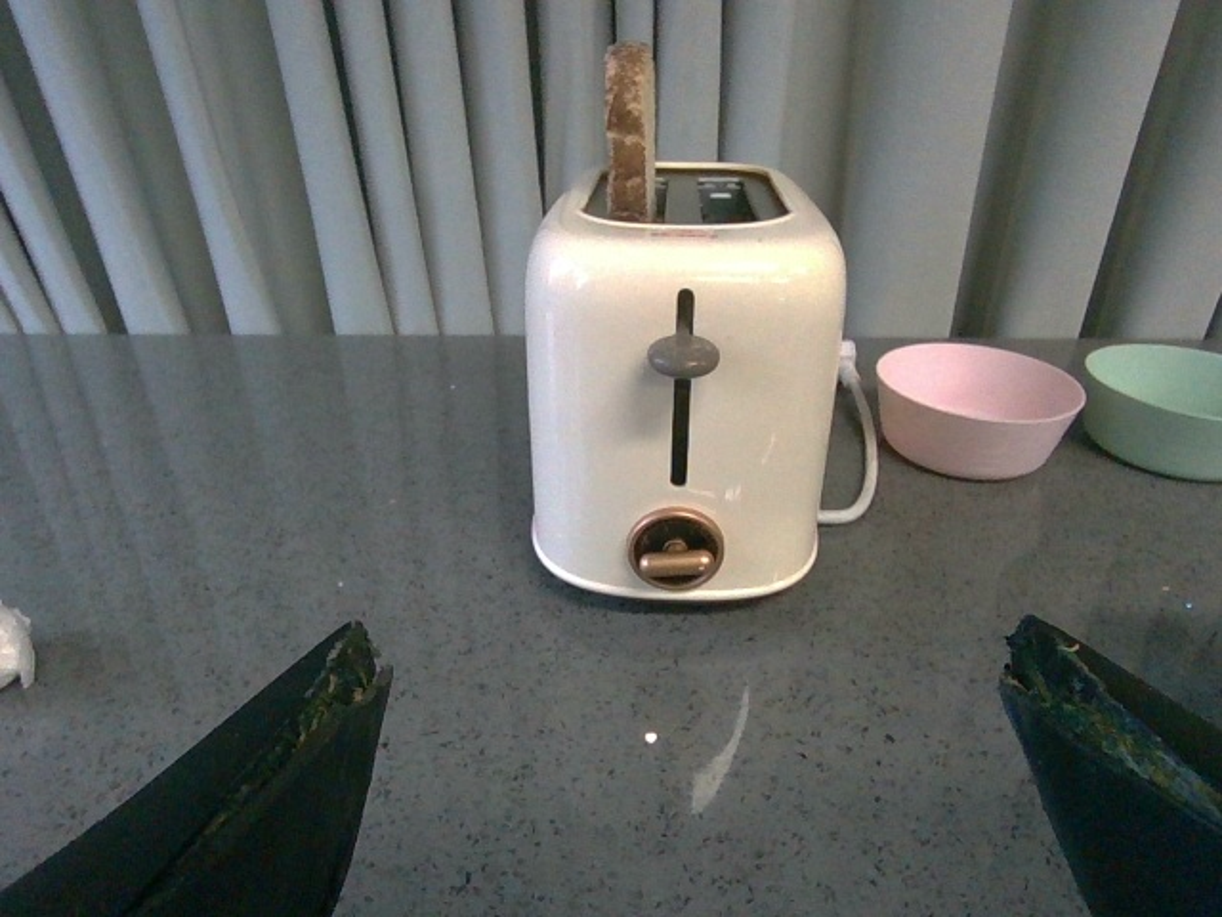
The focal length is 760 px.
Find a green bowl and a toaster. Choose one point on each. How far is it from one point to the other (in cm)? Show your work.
Green bowl: at (1152, 411), depth ≈ 42.7 cm
Toaster: at (684, 329), depth ≈ 26.8 cm
Gap in the image plane ≈ 28.1 cm
Depth gap = 42.7 − 26.8 = 15.9 cm
Distance = √(gap in the image plane² + depth gap²) = √(28.1² + 15.9²) = 32.3 cm
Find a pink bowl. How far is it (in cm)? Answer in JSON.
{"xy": [986, 430], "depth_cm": 41.3}
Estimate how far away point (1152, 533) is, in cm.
39.6
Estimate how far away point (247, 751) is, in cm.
7.3
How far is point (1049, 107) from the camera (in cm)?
57.5
